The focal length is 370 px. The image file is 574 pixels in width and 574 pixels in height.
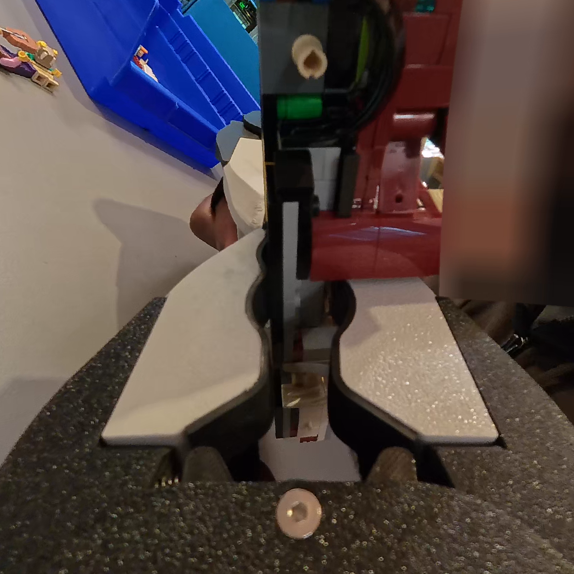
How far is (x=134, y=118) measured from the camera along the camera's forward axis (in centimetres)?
36.3

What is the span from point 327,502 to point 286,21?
0.262 feet

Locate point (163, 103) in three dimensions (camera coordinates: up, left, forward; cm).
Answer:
(18.1, 11.9, 35.3)

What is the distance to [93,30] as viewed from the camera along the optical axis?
0.32 m

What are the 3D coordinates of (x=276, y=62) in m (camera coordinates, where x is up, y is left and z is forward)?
(0.044, 0.002, 0.070)

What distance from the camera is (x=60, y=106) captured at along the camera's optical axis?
276mm

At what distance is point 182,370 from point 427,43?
0.08 metres

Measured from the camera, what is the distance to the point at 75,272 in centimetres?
18.7

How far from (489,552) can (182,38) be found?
66.3 centimetres

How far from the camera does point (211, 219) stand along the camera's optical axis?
0.805ft

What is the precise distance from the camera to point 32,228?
183mm

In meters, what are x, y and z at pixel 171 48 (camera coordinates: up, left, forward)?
(0.364, 0.174, 0.543)

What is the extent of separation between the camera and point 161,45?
0.55 meters

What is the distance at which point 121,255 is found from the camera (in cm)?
22.5

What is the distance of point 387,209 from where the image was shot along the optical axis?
3.51 inches
